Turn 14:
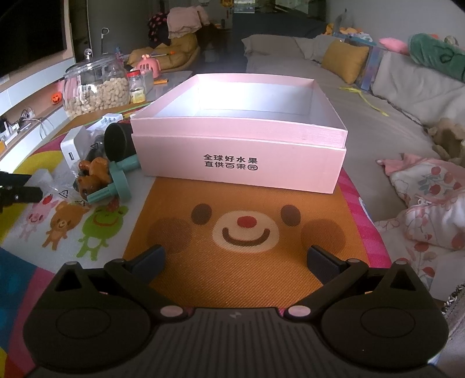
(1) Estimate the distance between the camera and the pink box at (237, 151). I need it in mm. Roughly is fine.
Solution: The camera is 183 mm from the pink box at (237, 151).
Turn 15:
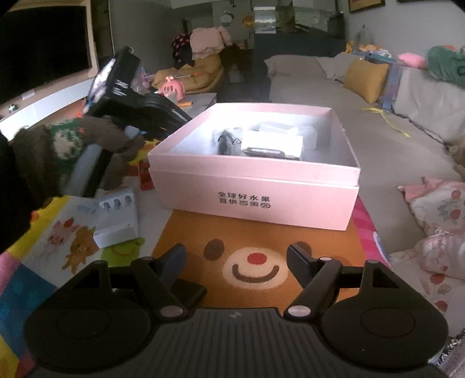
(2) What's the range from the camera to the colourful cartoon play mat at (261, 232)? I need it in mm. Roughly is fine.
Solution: It's about 197 mm away.
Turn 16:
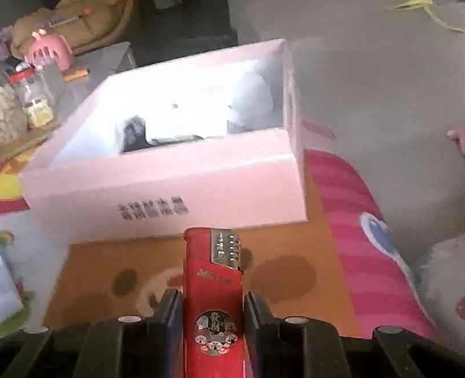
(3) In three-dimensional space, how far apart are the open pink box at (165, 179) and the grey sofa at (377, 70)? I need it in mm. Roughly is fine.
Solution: Roughly 496 mm.
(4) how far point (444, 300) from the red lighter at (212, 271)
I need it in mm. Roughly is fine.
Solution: It's about 208 mm.
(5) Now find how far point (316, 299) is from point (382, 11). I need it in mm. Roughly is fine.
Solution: Just about 915 mm.
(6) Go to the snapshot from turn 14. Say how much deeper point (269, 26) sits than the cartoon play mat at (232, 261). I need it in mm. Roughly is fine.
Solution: My estimate is 1452 mm.
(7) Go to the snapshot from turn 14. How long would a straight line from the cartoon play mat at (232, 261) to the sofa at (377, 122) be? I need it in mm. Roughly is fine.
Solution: They're about 632 mm apart.
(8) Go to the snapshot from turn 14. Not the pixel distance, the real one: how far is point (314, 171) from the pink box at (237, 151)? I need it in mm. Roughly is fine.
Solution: Looks like 70 mm.
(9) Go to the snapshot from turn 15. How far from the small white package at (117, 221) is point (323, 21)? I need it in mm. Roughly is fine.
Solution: Around 2724 mm, point to point.
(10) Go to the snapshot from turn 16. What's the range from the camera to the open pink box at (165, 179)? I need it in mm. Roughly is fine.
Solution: It's about 267 mm away.
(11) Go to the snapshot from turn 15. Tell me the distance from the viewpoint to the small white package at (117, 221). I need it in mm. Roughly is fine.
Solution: Approximately 207 mm.
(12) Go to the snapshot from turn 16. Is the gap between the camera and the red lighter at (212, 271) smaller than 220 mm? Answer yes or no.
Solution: yes
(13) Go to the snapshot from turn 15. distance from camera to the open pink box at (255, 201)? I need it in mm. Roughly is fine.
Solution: 193 mm from the camera.
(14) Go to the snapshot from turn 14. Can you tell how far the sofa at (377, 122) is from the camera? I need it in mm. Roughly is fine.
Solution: Roughly 525 mm.
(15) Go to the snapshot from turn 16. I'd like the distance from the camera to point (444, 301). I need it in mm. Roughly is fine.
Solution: It's 258 mm away.
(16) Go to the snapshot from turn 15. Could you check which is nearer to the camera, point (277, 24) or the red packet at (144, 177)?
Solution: Closer: the red packet at (144, 177)
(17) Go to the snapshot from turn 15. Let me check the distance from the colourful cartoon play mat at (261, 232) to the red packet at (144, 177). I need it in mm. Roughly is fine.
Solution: About 192 mm, straight-line.
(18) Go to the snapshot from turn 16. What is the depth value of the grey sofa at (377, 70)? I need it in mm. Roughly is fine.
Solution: Estimated at 639 mm.
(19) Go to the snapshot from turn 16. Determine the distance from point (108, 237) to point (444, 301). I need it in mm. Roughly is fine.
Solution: approx 241 mm
